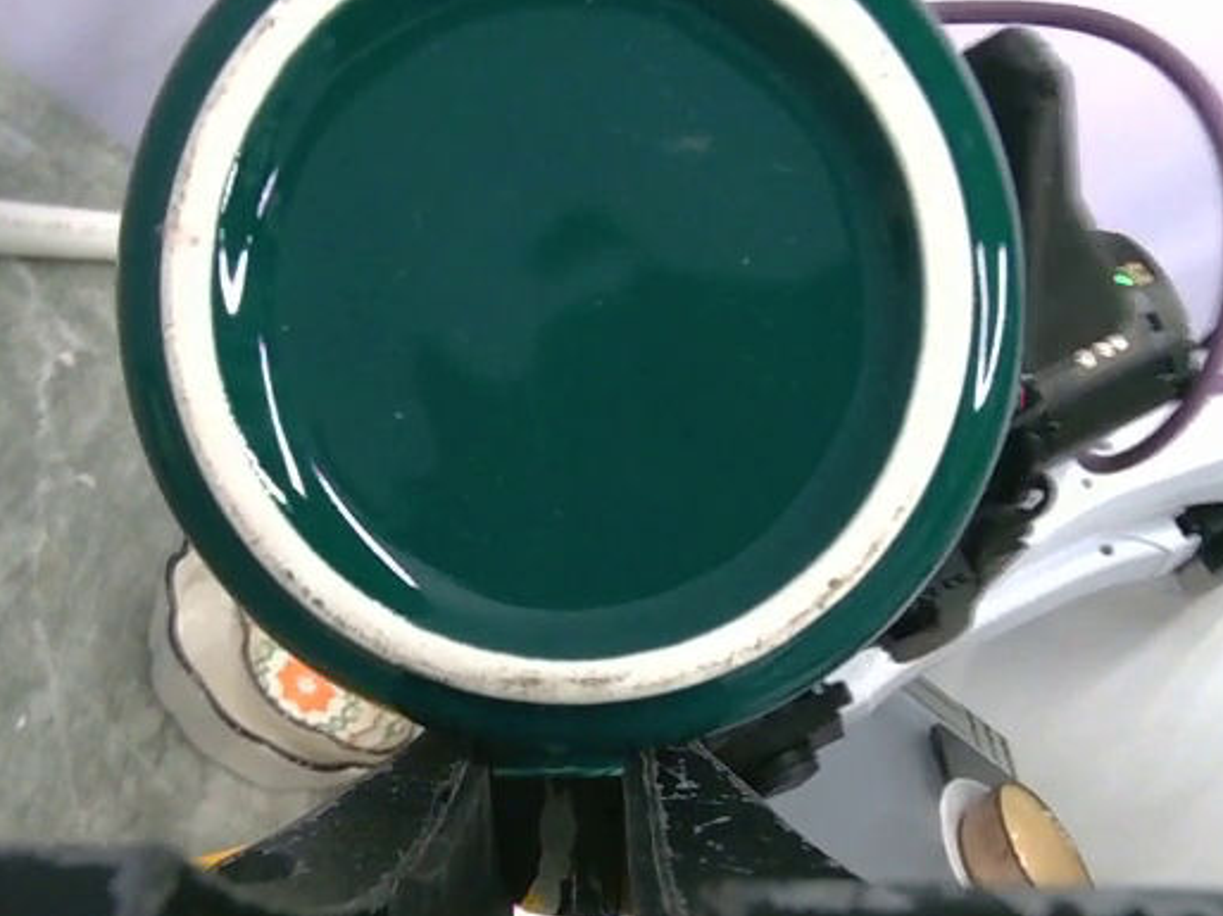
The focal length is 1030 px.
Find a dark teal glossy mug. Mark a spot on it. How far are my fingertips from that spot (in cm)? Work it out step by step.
Where the fingertips would meet: pixel (576, 679), depth: about 14.9 cm
Dark teal glossy mug: pixel (567, 267), depth: about 9.1 cm
Forward = object depth - fingertip depth = 9.1 - 14.9 = -5.8 cm
Right of the fingertips: about 0.2 cm
Down from the fingertips: about -4.3 cm
Distance = sqrt(forward^2 + right^2 + down^2) = sqrt((-5.8)^2 + 0.2^2 + (-4.3)^2) = 7.2 cm
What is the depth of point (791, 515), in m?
0.092
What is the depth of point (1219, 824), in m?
1.252
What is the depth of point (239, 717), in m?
0.400
